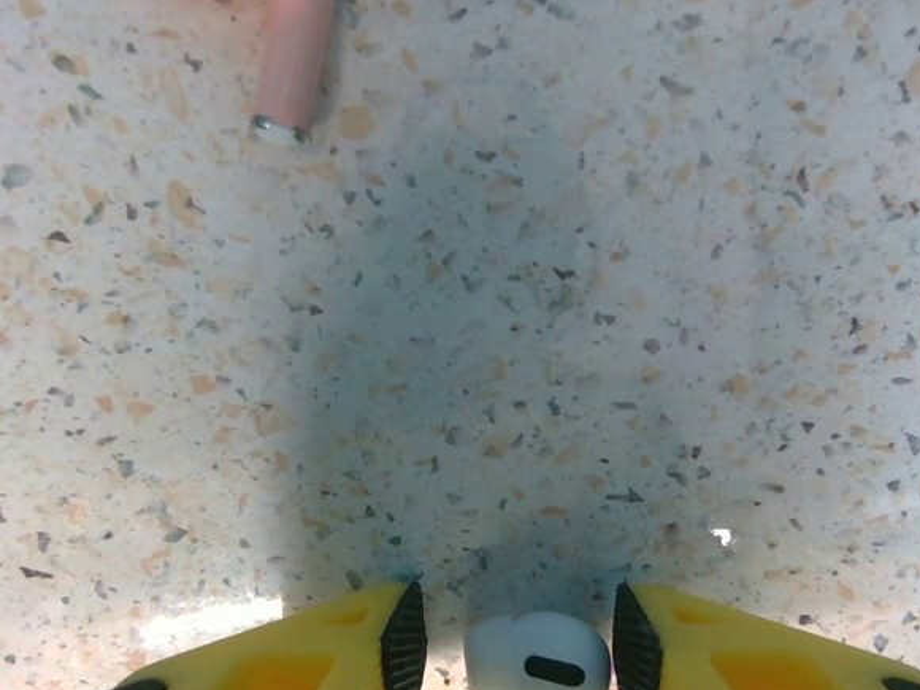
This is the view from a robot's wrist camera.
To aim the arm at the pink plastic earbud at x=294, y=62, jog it 3 cm to the left and 7 cm up.
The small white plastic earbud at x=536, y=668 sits 1 cm from the gripper's fingertips.
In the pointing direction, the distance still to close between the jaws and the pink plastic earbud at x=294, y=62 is 1 cm.
